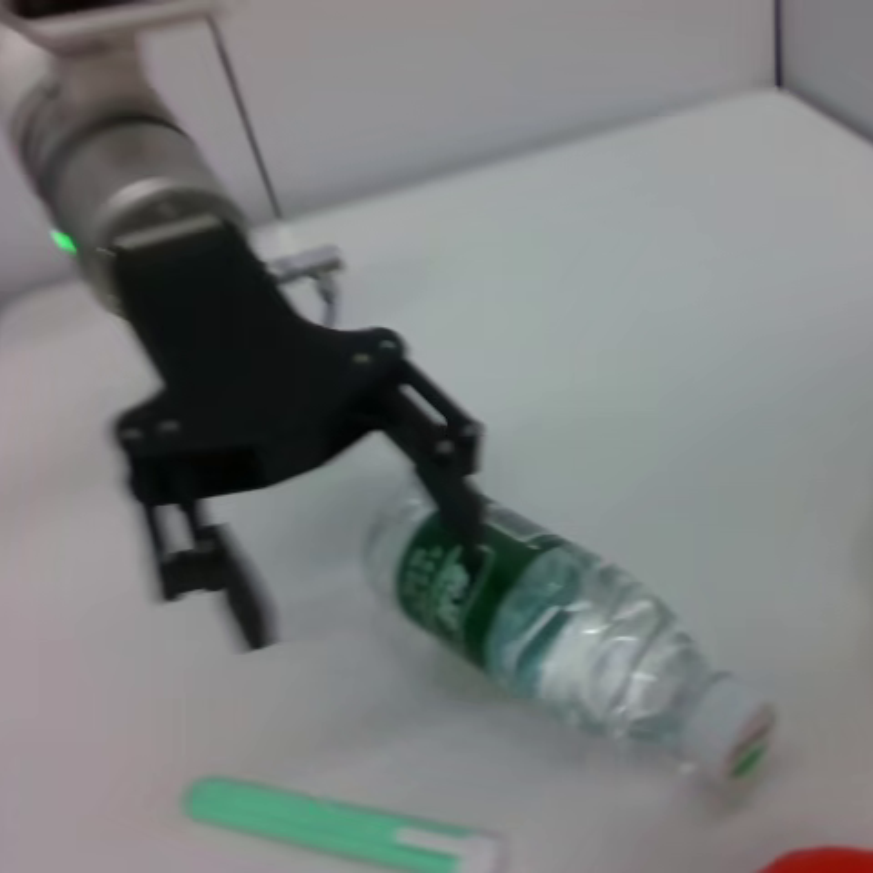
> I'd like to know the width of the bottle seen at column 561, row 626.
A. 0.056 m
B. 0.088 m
A.
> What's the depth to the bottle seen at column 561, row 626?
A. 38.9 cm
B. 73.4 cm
A.
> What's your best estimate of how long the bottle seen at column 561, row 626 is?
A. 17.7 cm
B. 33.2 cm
A.
